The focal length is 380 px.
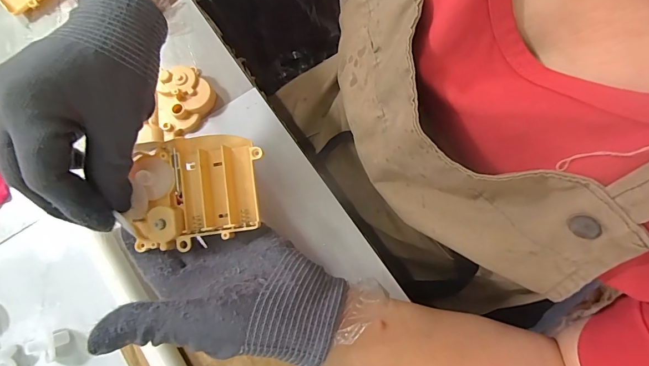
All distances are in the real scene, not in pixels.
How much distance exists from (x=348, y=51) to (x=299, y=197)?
12.6cm

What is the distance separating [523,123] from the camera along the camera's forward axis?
18.7 centimetres

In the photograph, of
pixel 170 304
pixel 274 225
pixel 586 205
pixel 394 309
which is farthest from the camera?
pixel 274 225

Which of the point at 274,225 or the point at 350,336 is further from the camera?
the point at 274,225

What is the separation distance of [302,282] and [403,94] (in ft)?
0.397

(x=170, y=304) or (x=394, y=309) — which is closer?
(x=170, y=304)

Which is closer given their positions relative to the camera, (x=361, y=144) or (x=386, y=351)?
(x=386, y=351)

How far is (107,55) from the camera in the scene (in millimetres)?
201

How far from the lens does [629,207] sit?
0.164 metres

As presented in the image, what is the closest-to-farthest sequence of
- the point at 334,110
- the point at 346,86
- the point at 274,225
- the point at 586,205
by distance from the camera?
the point at 586,205
the point at 346,86
the point at 274,225
the point at 334,110

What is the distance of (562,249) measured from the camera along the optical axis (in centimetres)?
19.6

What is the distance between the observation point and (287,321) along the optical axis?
0.202 meters

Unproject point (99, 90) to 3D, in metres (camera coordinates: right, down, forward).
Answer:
(-0.120, -0.049, 0.201)

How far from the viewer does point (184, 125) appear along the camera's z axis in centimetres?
33.5

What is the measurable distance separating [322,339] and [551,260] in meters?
0.133

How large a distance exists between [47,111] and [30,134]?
0.043 feet

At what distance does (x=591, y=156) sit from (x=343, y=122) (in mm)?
268

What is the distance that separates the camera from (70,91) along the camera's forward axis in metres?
0.191

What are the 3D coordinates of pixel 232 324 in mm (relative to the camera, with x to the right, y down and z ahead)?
(-48, 73, 195)

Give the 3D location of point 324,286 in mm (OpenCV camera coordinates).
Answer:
(0, 62, 226)

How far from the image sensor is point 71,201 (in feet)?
0.654

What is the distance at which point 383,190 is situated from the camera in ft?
0.884

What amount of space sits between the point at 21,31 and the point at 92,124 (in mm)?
265
